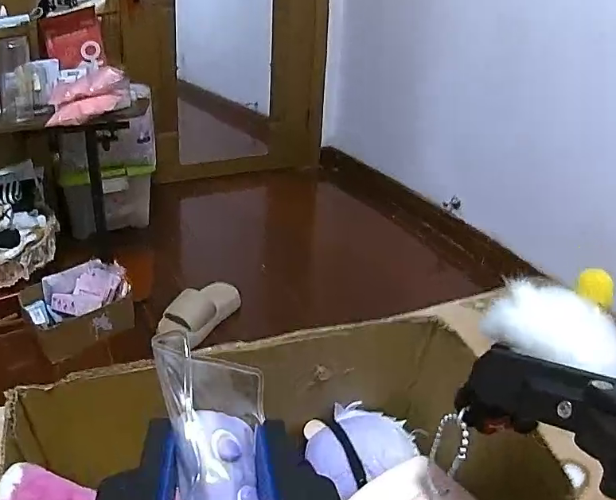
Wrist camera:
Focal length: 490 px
Prompt: Which of the pink plush at <33, 498> and the basket at <1, 242> is at the front, depth-wise? Reply in plain English.
Response: The pink plush at <33, 498> and the basket at <1, 242> differ in depth, and the closer of them is the pink plush.

Prompt: Which of the purple plush at <215, 490> and the slipper at <204, 306> is at the front, depth-wise? Reply in plain English.
Response: The purple plush at <215, 490> and the slipper at <204, 306> differ in depth, and the closer of them is the purple plush.

Prompt: Which of the point at <260, 209> and the open cardboard box at <96, 409> is at the front, depth-wise? Reply in plain English.
Response: The point at <260, 209> and the open cardboard box at <96, 409> differ in depth, and the closer of them is the open cardboard box at <96, 409>.

